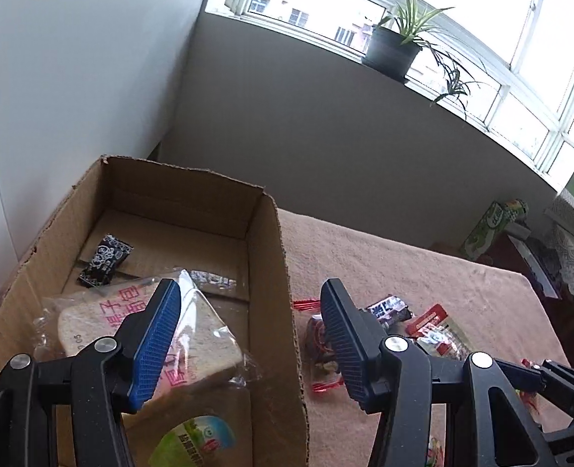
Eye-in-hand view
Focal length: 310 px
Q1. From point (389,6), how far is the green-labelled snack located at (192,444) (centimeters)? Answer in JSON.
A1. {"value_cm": 166.3}

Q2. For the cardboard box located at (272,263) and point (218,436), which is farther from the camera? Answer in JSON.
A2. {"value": "cardboard box located at (272,263)"}

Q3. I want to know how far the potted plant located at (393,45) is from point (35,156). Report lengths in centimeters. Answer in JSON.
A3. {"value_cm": 77.8}

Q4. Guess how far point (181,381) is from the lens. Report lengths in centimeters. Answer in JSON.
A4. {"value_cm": 15.0}

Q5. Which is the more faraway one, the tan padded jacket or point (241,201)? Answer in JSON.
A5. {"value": null}

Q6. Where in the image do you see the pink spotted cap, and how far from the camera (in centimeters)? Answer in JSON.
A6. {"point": null, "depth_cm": null}

